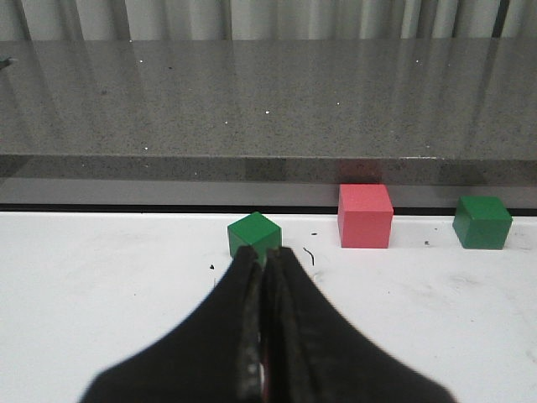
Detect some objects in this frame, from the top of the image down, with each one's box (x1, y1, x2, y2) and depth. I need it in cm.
red block: [338, 184, 394, 249]; 49.9 cm
green cube: [453, 196, 513, 249]; 50.2 cm
green cube: [227, 212, 282, 264]; 49.0 cm

